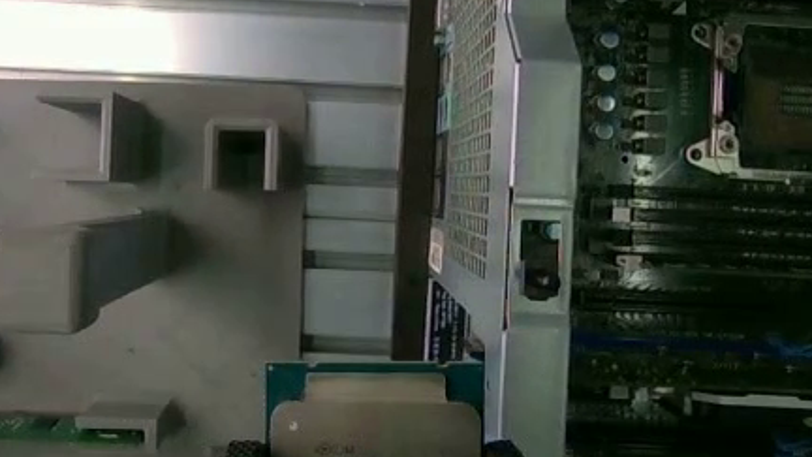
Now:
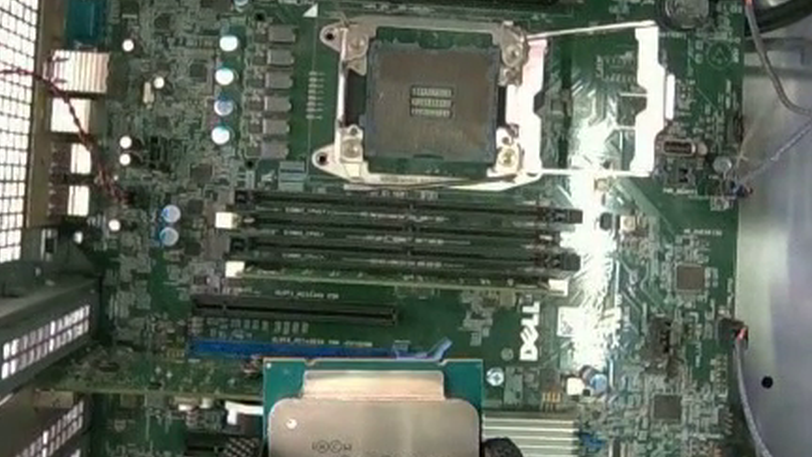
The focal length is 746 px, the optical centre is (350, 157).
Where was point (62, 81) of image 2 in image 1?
hidden
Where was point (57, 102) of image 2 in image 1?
hidden
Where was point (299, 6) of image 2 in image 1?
[669, 4]
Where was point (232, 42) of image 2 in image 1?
[614, 39]
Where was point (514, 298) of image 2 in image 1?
out of view
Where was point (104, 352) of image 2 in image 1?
hidden
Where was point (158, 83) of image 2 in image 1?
hidden
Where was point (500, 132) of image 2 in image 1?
out of view
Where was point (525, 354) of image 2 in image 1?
out of view
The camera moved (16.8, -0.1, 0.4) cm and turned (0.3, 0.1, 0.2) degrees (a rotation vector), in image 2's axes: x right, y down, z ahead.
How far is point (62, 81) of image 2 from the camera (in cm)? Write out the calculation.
Same point in image 1: hidden, so can't triangulate
Depth ~ 30.4 cm
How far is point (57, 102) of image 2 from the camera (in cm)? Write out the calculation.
Same point in image 1: hidden, so can't triangulate
Depth ~ 30.6 cm
